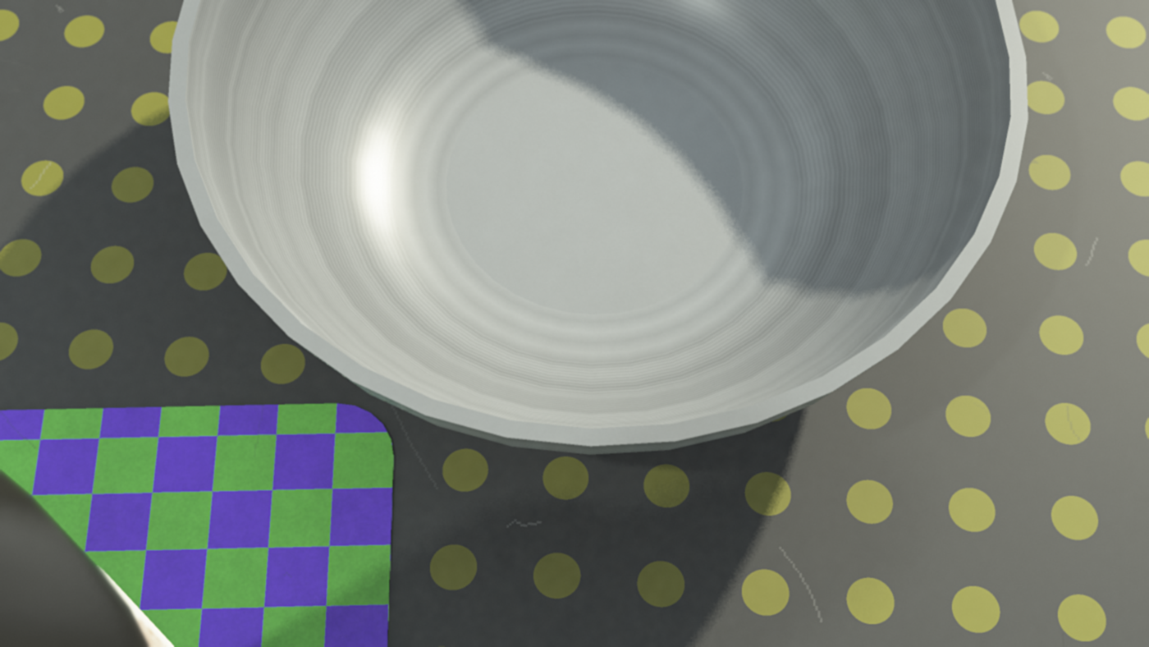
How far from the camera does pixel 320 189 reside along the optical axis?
0.972 ft

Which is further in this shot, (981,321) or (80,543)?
(981,321)

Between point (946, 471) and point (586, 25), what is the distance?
0.406 ft

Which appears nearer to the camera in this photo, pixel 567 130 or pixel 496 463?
pixel 496 463

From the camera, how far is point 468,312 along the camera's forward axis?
296mm

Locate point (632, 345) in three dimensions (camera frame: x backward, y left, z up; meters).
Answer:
(-0.293, -0.011, -0.004)

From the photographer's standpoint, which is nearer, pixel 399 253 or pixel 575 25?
pixel 399 253

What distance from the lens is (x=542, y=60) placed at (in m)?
0.32

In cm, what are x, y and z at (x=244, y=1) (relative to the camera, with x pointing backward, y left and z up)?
(-28.9, 6.4, 6.2)

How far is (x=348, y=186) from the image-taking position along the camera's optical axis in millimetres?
302

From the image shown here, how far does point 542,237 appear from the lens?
0.999 ft

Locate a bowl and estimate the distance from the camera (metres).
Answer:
(599, 195), 0.309 metres

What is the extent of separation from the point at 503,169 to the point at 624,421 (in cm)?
7.2

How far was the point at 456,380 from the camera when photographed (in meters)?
0.28

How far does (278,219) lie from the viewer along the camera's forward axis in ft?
0.92

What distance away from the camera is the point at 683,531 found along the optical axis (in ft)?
0.92

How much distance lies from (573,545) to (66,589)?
0.16 m

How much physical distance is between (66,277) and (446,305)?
3.12 inches
